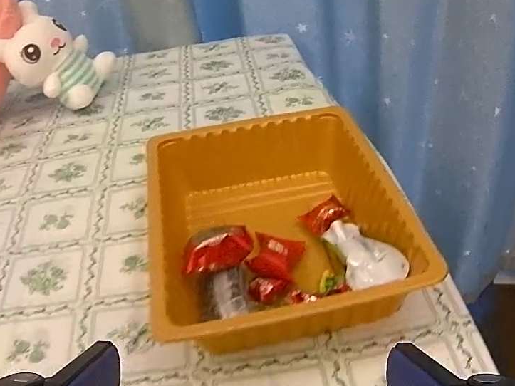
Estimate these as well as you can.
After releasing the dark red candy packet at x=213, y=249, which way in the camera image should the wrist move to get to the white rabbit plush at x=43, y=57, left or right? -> Left.
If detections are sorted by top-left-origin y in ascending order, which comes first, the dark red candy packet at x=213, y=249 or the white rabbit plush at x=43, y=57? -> The white rabbit plush.
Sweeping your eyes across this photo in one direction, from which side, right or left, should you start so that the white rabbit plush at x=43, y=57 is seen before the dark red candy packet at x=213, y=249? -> Left.
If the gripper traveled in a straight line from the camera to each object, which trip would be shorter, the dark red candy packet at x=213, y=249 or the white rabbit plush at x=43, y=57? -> The dark red candy packet.
